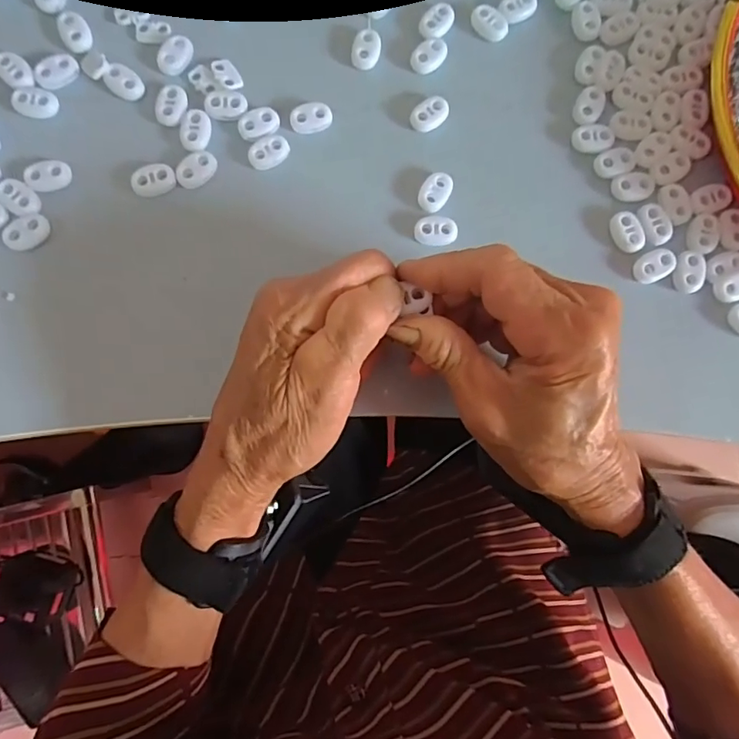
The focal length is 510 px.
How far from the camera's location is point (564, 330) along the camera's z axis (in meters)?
0.182

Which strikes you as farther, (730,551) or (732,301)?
(730,551)

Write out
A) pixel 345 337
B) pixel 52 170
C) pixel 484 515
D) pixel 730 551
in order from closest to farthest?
pixel 345 337 → pixel 52 170 → pixel 484 515 → pixel 730 551

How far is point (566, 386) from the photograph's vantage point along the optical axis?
18.9 cm

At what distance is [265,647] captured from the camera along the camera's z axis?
0.344 m

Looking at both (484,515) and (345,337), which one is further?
(484,515)

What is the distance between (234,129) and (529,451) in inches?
8.56

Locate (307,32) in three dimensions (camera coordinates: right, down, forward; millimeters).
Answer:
(-34, -187, 285)

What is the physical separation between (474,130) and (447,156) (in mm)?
22

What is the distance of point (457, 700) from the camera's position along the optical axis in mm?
286

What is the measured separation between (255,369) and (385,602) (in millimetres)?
253

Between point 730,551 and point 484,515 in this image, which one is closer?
point 484,515

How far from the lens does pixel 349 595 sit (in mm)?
371

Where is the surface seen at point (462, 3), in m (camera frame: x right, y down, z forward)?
(0.051, -0.201, 0.283)

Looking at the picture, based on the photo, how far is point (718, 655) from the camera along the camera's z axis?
0.226m

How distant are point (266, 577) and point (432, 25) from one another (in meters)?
0.367

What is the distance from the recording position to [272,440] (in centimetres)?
19.9

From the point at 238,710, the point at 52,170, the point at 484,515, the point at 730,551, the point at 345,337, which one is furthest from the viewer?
the point at 730,551

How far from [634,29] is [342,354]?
25.6 cm

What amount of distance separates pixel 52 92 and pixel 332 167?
0.147 meters

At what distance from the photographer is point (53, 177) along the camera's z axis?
0.257m

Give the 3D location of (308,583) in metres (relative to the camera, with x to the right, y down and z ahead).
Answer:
(-0.044, 0.154, 0.370)

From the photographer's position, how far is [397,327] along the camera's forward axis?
0.678 ft
